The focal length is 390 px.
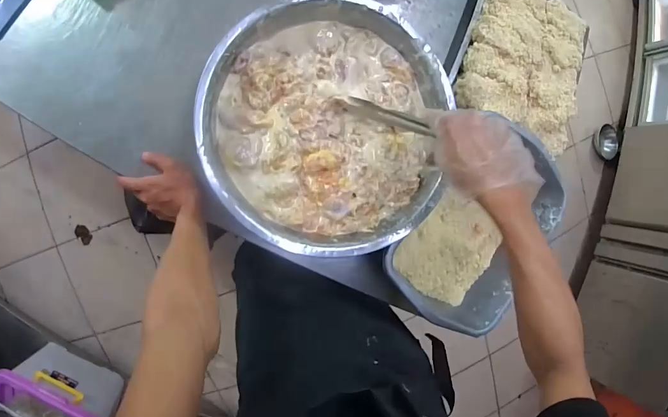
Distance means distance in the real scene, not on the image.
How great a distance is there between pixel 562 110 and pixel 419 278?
0.422 m

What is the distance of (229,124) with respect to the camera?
1.823ft

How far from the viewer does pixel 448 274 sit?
27.67 inches

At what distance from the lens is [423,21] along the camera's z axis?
680 mm

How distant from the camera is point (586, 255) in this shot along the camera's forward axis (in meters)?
1.787

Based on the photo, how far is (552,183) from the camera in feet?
2.148

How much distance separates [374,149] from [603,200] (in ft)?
6.149

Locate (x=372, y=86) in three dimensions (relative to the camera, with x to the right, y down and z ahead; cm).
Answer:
(6.2, -19.1, 59.6)

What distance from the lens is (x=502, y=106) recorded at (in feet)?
2.047

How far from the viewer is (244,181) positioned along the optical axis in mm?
566

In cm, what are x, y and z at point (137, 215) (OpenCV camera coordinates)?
(-50.2, 2.6, 91.7)

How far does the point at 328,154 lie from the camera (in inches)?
22.88

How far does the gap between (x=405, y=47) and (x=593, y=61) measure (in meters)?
2.110

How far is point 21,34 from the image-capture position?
529 millimetres

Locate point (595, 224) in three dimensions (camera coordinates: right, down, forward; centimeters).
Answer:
(145.1, 11.6, 181.8)
